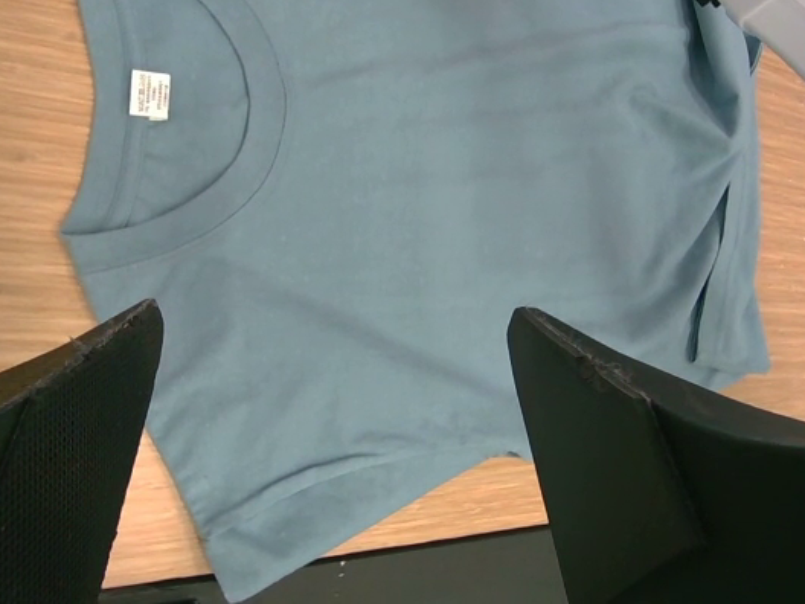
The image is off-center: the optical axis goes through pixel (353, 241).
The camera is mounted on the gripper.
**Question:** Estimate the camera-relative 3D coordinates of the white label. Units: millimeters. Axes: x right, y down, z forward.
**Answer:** [-114, -87, 333]

